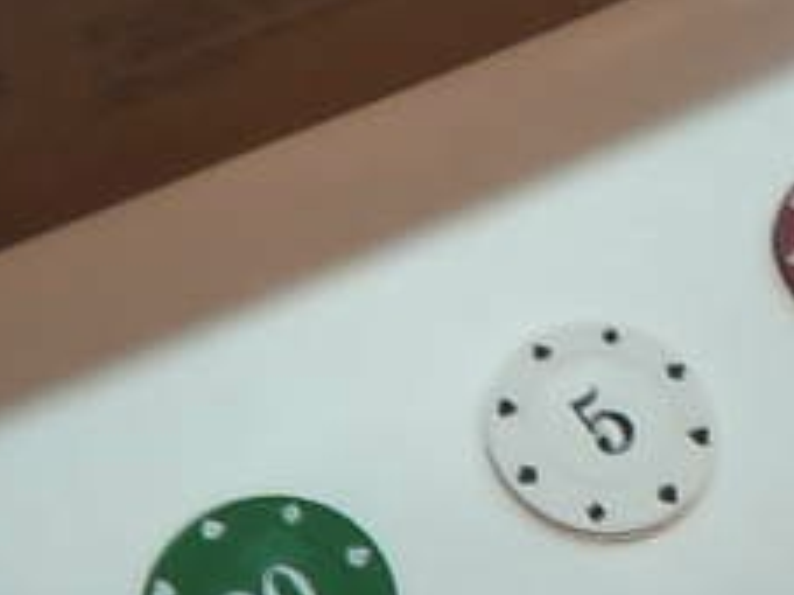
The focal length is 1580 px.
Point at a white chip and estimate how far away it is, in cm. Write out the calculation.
Position in the image: (596, 414)
Edge pixels: (487, 428), (711, 428)
Size in pixels = 711 - 487 = 224 px
Real size ≈ 3.7 cm
Depth = focal length × real size / size in pixels = 1580 × 3.7 / 224 = 26.1 cm
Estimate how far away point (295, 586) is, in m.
0.240
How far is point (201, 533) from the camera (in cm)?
24.3
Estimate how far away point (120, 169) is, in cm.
26.4
